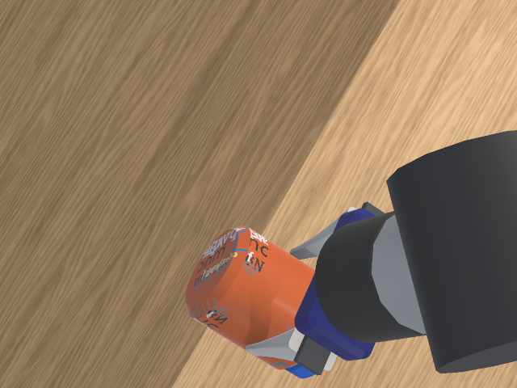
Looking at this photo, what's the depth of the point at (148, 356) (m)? 2.27
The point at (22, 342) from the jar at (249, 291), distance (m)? 1.32
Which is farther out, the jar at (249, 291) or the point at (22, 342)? point at (22, 342)
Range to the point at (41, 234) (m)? 2.32
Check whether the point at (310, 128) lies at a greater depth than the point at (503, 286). Yes
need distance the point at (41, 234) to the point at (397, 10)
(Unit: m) 0.99
